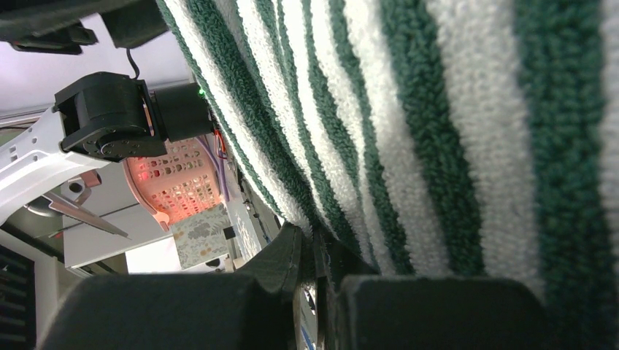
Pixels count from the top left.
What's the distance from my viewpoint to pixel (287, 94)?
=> Somewhere near 0.093 metres.
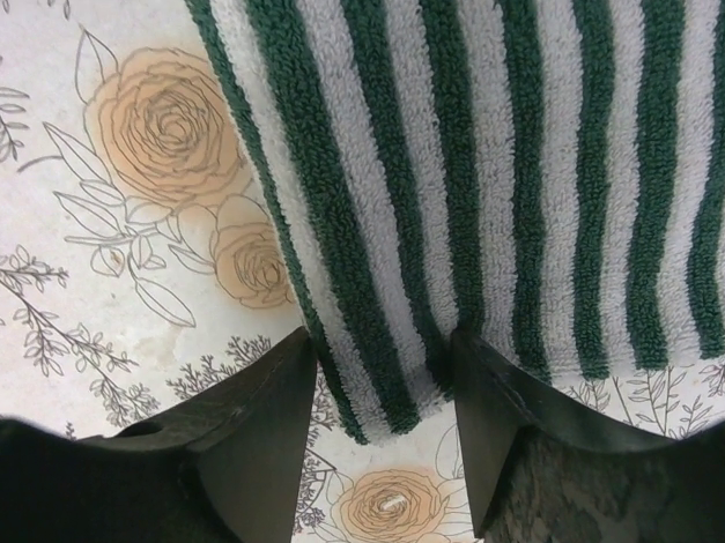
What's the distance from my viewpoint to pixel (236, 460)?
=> Somewhere near 0.072 metres.
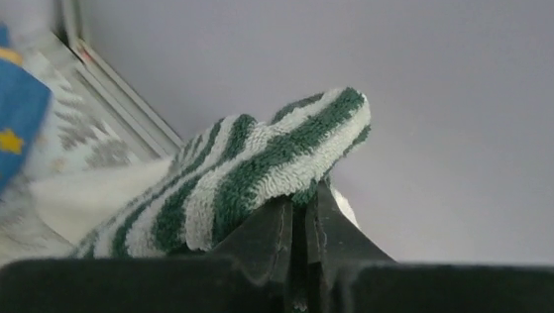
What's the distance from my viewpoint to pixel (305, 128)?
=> Somewhere near 0.140 metres.
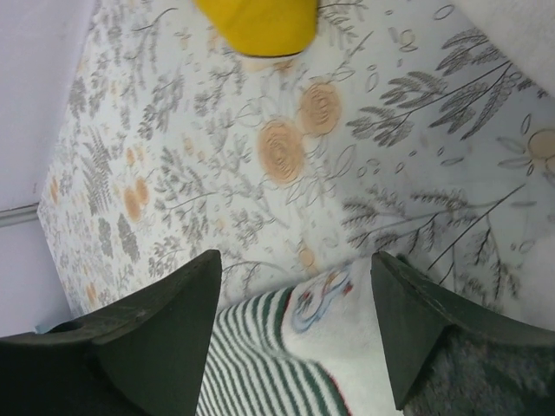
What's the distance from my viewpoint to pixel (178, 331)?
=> Somewhere near 0.098 metres.
